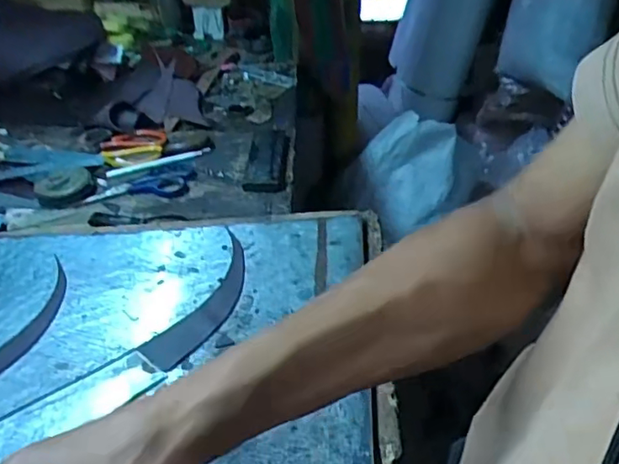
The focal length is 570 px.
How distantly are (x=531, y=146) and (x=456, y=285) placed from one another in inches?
62.65

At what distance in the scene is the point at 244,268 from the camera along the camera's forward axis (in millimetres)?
643

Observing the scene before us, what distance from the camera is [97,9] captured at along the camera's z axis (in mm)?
1252

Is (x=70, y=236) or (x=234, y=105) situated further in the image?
(x=234, y=105)

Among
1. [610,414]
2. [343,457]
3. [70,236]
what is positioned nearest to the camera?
[610,414]

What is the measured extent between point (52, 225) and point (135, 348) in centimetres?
28.0

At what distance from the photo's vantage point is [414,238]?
35.0 cm

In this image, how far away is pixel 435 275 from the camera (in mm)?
326

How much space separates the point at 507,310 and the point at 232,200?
19.87 inches

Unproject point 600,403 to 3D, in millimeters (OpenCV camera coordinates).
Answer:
(120, 71, 237)

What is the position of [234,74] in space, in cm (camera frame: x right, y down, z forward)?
(-14.3, -30.0, 109.1)

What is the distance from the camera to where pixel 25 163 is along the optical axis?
0.853 meters

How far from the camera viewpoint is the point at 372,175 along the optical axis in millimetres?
1348

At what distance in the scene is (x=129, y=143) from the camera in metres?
0.894

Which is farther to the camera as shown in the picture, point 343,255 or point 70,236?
point 70,236

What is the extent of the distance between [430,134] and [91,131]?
740 mm

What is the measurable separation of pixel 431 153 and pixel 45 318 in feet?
3.113

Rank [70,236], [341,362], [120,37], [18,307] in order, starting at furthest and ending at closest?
[120,37], [70,236], [18,307], [341,362]

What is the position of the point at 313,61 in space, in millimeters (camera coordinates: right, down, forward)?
(8, -364, 1226)

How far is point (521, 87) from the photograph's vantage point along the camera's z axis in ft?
6.132

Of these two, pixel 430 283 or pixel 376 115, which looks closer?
pixel 430 283

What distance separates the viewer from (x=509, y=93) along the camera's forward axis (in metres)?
1.904

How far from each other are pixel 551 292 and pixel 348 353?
0.132 m
